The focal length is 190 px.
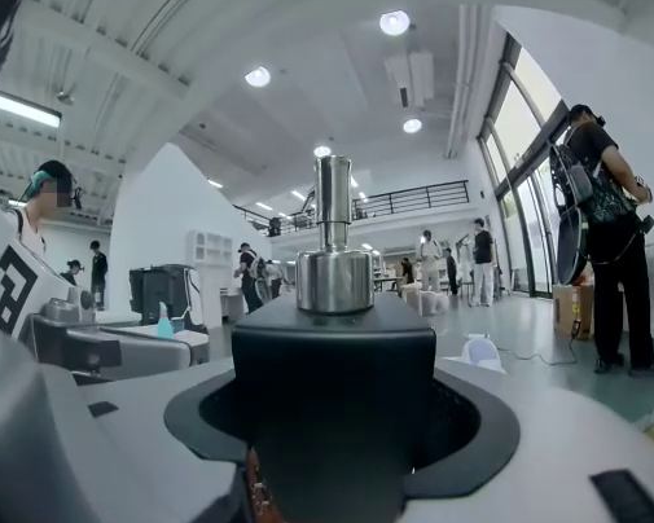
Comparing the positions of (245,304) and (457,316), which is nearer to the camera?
(457,316)

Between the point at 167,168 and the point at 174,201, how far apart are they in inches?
25.13

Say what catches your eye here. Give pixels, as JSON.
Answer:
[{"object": "black pump bottle", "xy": [333, 359]}]

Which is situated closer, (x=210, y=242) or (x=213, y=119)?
(x=210, y=242)

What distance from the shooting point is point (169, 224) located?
9.805ft

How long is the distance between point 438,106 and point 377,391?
20.411 ft

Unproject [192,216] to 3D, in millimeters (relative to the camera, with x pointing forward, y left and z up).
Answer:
(3483, 2678, 878)

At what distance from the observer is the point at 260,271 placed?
3599mm

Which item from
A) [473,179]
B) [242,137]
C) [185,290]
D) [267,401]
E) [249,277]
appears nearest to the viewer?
[267,401]

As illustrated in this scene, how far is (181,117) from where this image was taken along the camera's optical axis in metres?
1.405

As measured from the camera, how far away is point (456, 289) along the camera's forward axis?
475.5cm

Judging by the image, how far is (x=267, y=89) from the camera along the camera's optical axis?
12.808 ft

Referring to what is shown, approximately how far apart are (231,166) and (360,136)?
474.5 centimetres

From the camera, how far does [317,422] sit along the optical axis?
64 mm

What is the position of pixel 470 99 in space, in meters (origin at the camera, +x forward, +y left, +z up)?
(3.042, -3.204, 3.744)

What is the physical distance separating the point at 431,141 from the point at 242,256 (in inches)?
247.06

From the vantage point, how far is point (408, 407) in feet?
0.198

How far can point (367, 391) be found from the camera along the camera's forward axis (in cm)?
6.3
